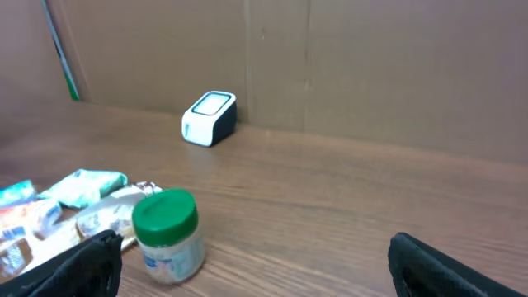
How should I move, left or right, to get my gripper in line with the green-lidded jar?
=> left
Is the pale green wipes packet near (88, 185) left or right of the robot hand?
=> left
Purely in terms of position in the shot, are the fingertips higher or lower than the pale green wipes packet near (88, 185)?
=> lower
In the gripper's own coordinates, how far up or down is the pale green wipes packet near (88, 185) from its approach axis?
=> 15.8 cm down
